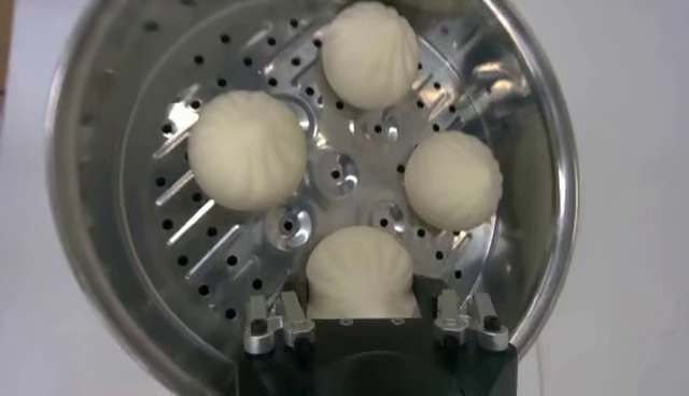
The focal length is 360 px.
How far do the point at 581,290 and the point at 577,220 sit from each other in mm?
239

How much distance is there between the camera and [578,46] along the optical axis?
1.429 feet

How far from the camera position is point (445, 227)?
254 millimetres

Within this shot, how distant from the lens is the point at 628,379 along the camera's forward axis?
400 millimetres

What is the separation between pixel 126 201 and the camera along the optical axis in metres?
0.212

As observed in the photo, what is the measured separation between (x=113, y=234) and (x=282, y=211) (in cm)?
10.1

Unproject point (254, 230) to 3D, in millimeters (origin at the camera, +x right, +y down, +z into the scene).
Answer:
(-63, 18, 242)

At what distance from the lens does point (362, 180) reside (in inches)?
10.52

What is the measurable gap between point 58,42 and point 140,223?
0.283 meters

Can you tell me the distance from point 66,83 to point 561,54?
0.519m

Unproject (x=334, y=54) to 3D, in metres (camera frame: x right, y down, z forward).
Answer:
(-0.009, -0.105, 0.247)

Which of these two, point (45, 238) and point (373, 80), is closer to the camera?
point (373, 80)

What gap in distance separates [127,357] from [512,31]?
432mm

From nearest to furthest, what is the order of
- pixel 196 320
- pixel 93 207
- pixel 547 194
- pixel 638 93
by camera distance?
pixel 93 207 < pixel 196 320 < pixel 547 194 < pixel 638 93

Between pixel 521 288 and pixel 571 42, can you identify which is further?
pixel 571 42

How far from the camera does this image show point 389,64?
24.0cm

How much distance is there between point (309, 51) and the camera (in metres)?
0.272

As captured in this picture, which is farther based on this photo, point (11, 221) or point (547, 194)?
point (11, 221)

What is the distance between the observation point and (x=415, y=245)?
0.270 meters

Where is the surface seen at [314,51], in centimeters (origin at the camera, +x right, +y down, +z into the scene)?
(-2.5, -11.9, 27.3)

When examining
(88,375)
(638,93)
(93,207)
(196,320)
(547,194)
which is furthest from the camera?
(638,93)

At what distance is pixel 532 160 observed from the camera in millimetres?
249

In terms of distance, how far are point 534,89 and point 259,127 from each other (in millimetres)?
187
